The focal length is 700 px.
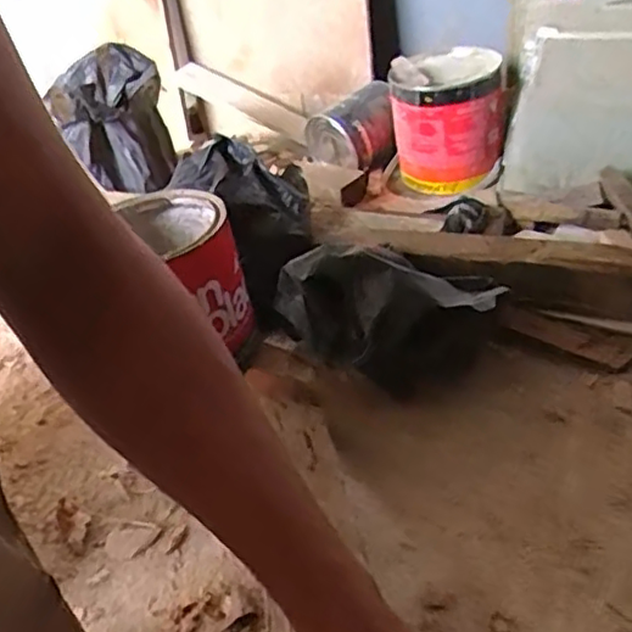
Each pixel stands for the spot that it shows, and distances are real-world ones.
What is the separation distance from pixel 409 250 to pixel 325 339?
189mm

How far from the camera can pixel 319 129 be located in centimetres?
105.6

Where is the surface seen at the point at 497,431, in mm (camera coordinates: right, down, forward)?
(160, 102, 609)

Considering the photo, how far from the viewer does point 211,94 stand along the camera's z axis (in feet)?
4.001

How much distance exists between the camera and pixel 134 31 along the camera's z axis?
125.6cm

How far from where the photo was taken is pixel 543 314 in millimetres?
709

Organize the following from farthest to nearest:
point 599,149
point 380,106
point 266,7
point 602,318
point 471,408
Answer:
1. point 266,7
2. point 380,106
3. point 599,149
4. point 602,318
5. point 471,408

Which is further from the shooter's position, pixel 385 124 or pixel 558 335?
pixel 385 124

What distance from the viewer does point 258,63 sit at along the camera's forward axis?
50.43 inches

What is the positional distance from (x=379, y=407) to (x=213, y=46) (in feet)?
3.095

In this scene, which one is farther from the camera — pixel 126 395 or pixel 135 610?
pixel 135 610

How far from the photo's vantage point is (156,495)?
0.601 metres

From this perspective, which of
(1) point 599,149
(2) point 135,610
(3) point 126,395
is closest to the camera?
(3) point 126,395

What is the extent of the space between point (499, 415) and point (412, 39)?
1075mm

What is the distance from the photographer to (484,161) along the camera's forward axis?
0.959 m

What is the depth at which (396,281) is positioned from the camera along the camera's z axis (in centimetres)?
60.3

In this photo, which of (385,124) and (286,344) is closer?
(286,344)

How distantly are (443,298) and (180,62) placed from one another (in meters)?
0.866

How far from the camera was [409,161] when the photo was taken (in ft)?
3.282

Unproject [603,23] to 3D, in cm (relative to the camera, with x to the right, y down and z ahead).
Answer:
(36.1, -36.7, 87.1)

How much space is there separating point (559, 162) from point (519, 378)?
1.409ft

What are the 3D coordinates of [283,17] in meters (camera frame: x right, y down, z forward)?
(-0.056, -0.512, 1.204)

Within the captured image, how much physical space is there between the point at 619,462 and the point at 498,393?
119 millimetres
